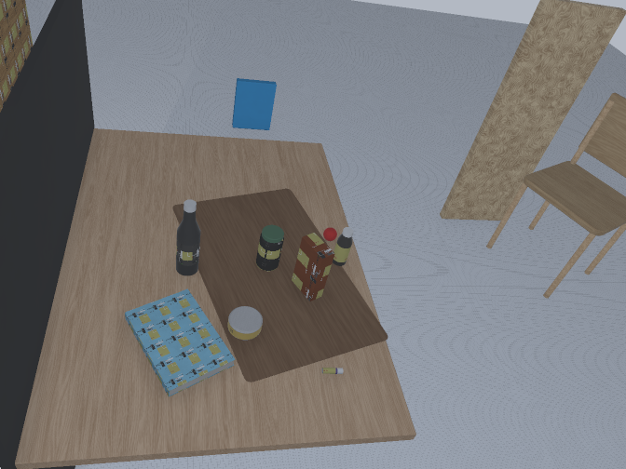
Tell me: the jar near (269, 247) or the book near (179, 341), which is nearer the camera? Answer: The book.
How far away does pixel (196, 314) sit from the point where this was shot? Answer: Roughly 1.28 meters.
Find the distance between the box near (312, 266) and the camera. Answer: Estimated at 1.35 meters.
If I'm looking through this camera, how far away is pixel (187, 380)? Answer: Close to 1.15 meters.
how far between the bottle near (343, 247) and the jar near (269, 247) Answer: I get 0.22 meters.
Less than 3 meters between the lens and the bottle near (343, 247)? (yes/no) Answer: Yes
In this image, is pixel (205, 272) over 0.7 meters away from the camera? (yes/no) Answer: Yes
